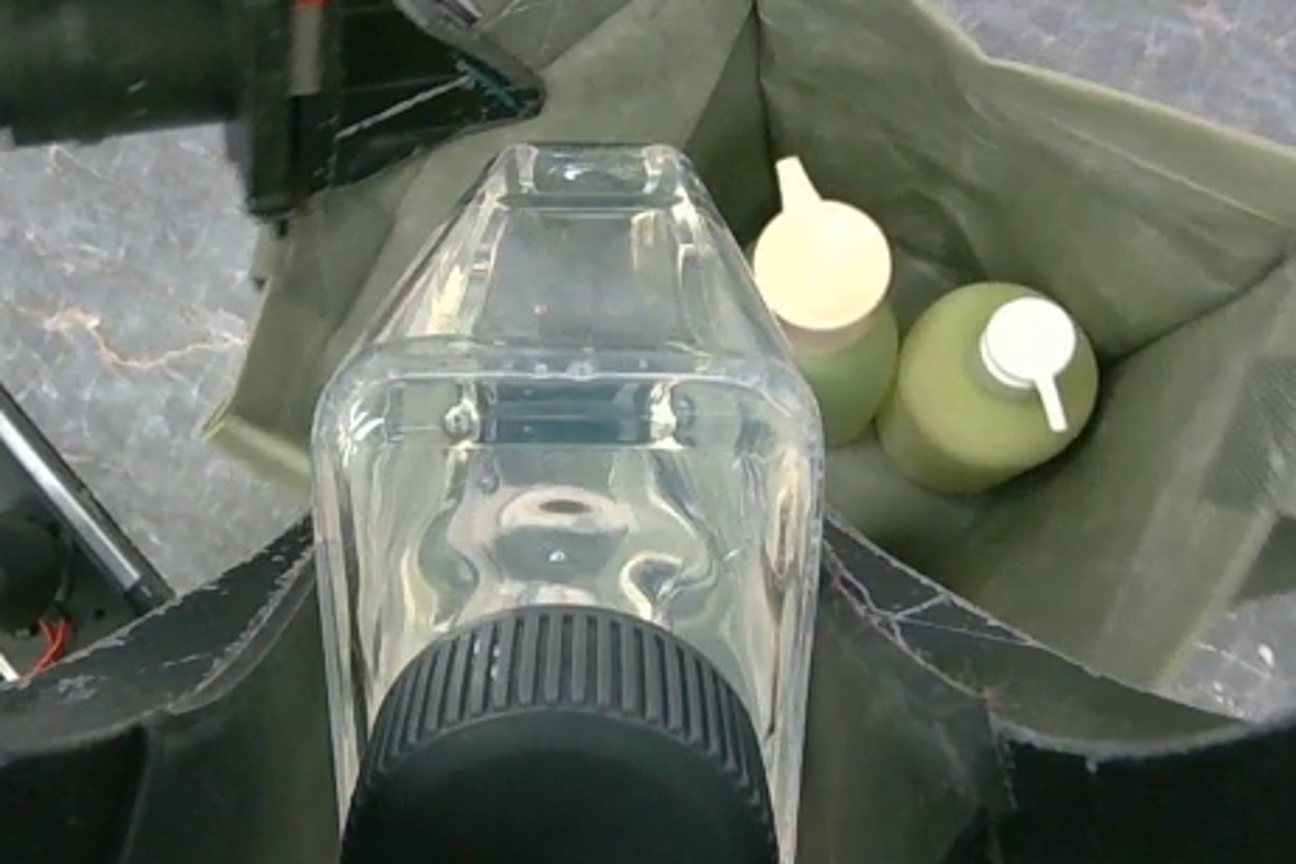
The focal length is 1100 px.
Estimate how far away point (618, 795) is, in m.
0.083
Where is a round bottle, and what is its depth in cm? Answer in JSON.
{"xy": [997, 382], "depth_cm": 40.6}
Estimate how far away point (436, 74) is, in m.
0.309
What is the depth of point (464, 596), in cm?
9.9
